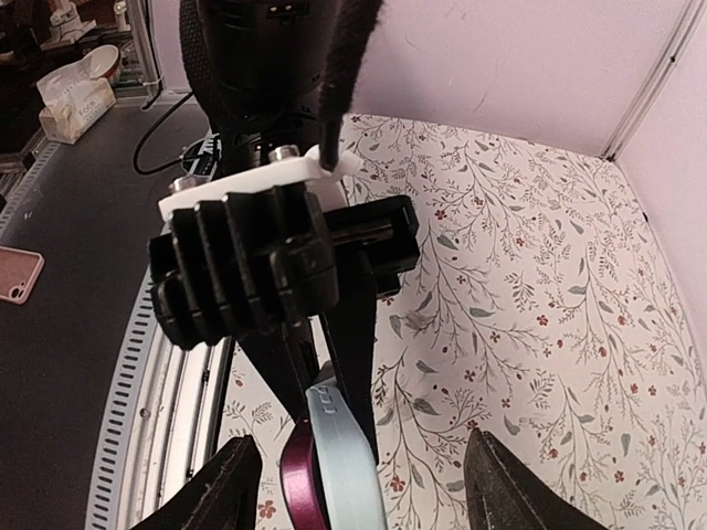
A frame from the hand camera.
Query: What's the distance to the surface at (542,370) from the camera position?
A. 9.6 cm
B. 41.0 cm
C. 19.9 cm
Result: B.
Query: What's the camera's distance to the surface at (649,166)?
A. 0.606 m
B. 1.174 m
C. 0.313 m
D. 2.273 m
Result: A.
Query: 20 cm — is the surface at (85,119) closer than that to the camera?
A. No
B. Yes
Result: A.
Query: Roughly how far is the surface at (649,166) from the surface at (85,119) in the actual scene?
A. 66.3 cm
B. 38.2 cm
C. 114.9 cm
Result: C.
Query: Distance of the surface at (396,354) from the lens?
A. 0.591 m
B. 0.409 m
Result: B.
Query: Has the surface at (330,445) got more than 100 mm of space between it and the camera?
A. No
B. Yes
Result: A.
